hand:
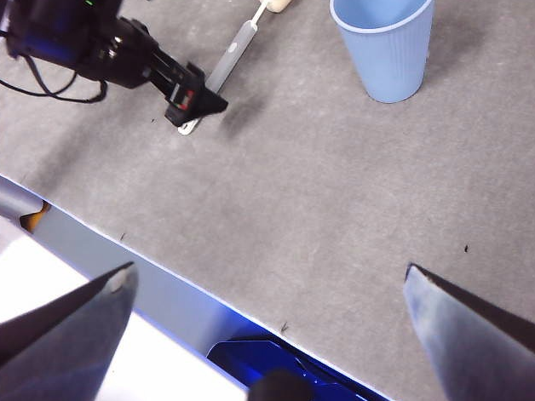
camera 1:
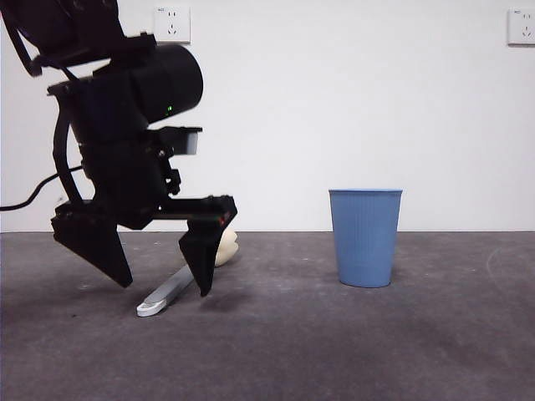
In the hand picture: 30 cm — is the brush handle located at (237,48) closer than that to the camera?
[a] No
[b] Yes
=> [a]
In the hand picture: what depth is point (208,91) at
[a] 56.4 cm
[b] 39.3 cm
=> [b]
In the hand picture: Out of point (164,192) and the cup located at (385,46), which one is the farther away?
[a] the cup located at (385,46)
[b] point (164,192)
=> [b]
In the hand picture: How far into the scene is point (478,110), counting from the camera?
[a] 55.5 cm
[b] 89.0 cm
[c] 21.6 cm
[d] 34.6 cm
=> [d]
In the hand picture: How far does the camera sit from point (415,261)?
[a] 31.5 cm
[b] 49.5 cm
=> [a]
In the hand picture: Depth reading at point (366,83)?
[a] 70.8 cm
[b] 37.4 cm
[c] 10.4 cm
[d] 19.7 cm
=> [b]
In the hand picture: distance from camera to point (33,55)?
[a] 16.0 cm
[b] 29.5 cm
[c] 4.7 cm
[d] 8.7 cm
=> [b]
